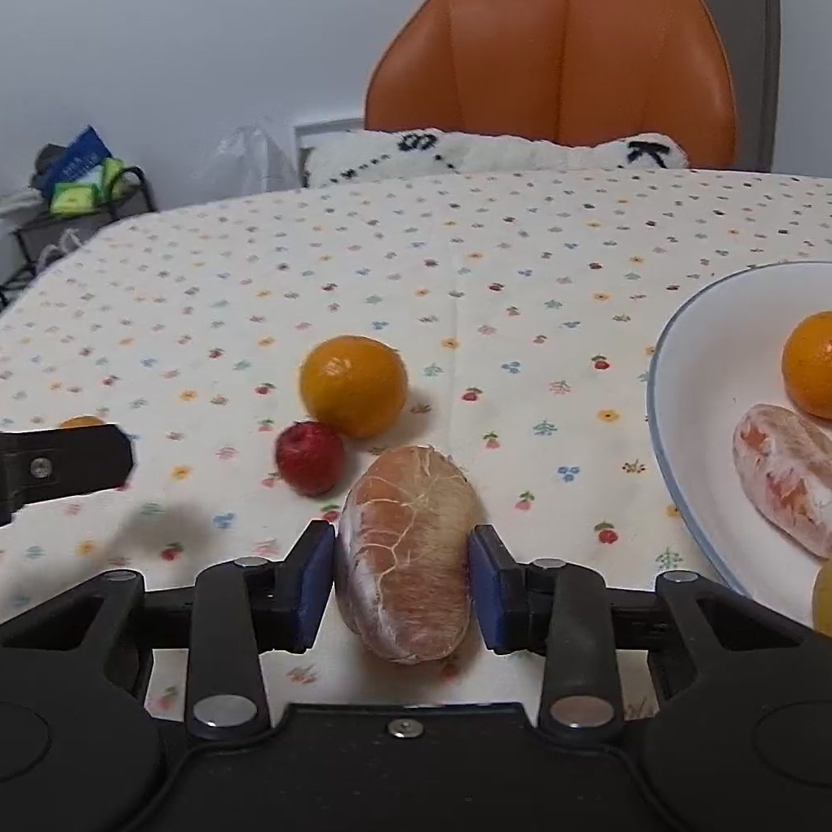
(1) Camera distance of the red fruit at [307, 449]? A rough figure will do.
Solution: Maybe 19 centimeters.
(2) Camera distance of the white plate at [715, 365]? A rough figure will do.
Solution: Maybe 19 centimeters.
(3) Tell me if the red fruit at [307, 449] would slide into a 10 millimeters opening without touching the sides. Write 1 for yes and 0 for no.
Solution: 0
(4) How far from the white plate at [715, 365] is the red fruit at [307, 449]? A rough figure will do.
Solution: roughly 14 centimeters
